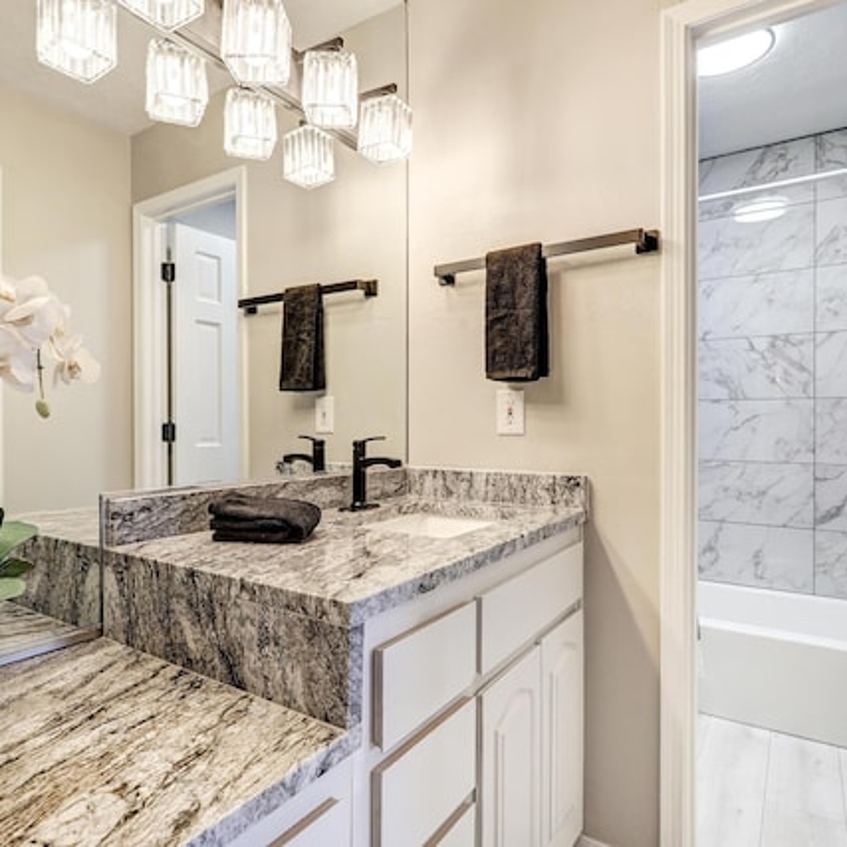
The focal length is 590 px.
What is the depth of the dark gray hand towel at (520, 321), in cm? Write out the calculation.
Edge pixels: (513, 247), (517, 383)
Real size: about 36.7 cm
Size in the image = sqrt((517 - 513)^2 + (383 - 247)^2) = 136 px
Distance from the camera = focal length * real size / size in the image = 590 * 36.7 / 136 = 159.2 cm
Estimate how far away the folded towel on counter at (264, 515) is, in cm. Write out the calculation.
Edge pixels: (208, 516), (320, 521)
Real size: about 21.4 cm
Size in the image = sqrt((320 - 208)^2 + (521 - 516)^2) = 112 px
Distance from the camera = focal length * real size / size in the image = 590 * 21.4 / 112 = 112.7 cm
